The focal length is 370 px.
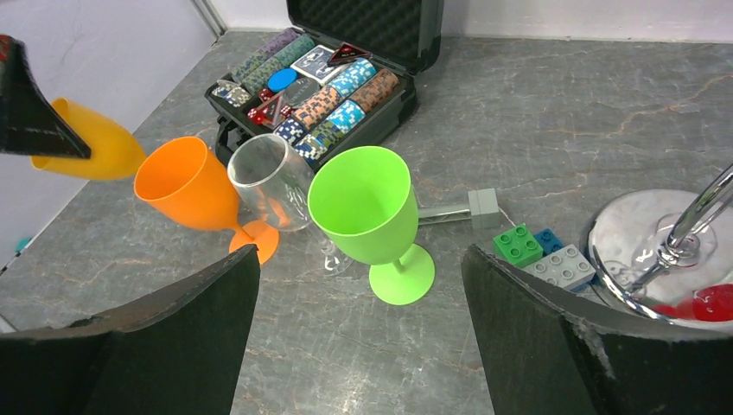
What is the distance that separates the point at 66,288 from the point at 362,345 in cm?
48.7

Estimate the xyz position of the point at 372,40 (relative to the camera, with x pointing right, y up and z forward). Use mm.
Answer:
(12, 252, 557)

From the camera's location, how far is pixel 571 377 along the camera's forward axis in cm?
7.2

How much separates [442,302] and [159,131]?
642mm

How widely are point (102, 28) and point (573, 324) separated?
946mm

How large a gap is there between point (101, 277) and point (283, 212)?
40.5 cm

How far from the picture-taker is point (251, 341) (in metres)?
0.427

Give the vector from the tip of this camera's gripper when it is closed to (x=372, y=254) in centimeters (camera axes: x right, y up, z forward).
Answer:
(0.7, -1.9, 14.5)

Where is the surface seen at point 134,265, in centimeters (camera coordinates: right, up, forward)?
(-34.1, -8.4, 54.9)

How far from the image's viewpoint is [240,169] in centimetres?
33.6

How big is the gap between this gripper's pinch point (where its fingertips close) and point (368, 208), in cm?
20.5

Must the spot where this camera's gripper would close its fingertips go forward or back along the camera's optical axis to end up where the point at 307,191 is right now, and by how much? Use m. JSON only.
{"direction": "forward", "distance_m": 0.188}

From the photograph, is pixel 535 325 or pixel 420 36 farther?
pixel 420 36

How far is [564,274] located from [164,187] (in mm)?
415

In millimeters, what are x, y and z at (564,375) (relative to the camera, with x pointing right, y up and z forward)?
(40, -33, 74)

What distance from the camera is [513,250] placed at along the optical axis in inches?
13.36

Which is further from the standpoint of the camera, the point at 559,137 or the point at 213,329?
the point at 559,137

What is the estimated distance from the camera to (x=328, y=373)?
0.383m

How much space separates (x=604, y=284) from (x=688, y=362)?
34.9cm

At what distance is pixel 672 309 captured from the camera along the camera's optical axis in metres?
0.314

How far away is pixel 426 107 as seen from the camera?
55.2 cm

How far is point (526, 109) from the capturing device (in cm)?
49.6

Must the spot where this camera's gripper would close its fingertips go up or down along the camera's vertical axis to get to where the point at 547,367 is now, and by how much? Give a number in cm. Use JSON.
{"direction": "down", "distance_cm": 1.8}

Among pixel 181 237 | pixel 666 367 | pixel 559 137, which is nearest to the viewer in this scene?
pixel 666 367

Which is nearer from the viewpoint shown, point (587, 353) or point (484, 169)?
point (587, 353)

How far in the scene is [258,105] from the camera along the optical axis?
608 millimetres

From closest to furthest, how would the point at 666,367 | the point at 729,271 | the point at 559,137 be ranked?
1. the point at 666,367
2. the point at 729,271
3. the point at 559,137
